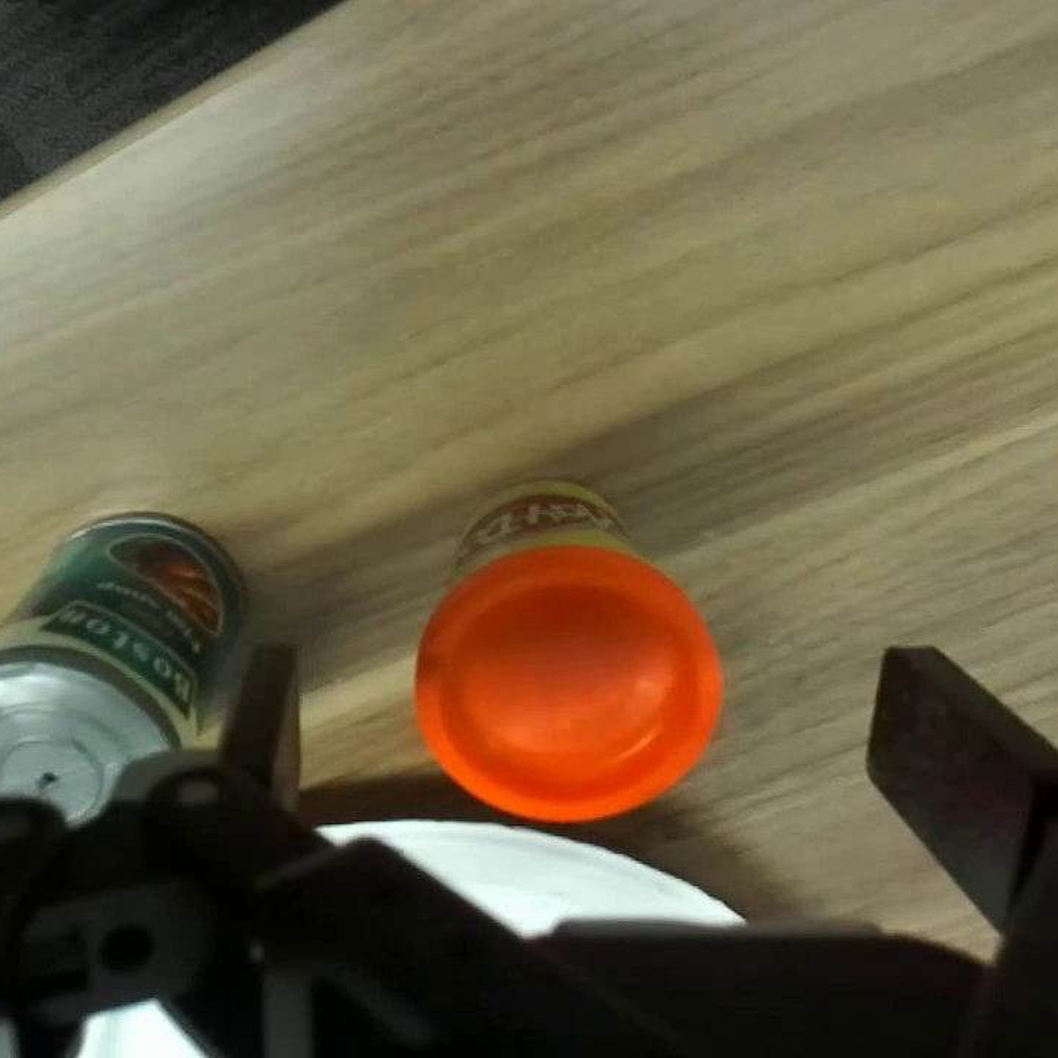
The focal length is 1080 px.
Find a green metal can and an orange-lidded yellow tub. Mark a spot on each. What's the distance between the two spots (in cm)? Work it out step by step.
Green metal can: pixel (96, 648), depth ≈ 18.2 cm
Orange-lidded yellow tub: pixel (567, 682), depth ≈ 18.2 cm
Gap across the image ≈ 8.0 cm
Depth gap = 18.2 - 18.2 = 0.0 cm
Straight-line distance = √(gap across the image² + depth gap²) = √(8.0² + 0.0²) = 8.0 cm
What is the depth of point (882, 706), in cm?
15.8
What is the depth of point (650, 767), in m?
0.185
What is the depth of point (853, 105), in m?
0.192
